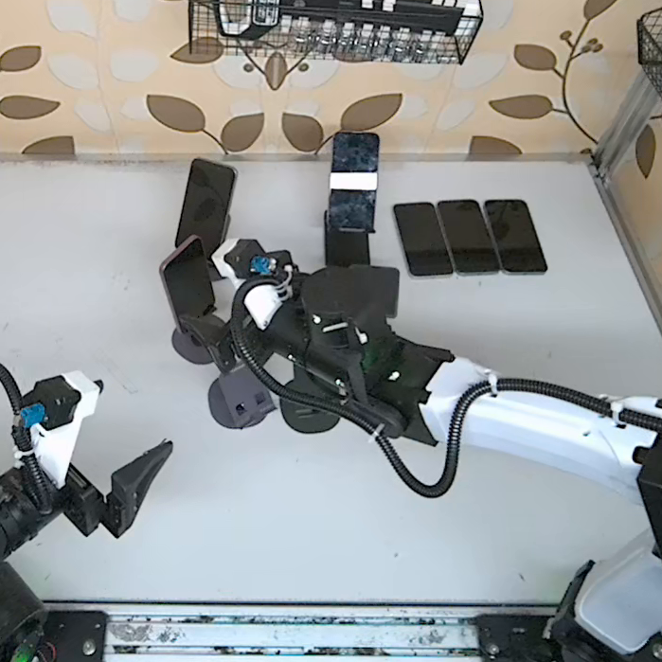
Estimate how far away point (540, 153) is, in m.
1.259
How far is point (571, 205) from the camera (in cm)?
117.2
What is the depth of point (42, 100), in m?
1.175
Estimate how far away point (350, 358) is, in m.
0.624
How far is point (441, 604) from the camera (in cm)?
78.6
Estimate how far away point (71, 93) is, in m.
1.163
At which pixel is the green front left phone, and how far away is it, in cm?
(472, 245), 110.6 cm
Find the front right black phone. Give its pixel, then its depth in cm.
(424, 241), 110.8 cm
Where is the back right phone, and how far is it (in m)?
(356, 155), 1.030 m
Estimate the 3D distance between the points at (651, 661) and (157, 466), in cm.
57.9
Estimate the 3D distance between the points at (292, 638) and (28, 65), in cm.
88.9
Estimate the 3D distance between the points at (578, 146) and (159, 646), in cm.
104.0
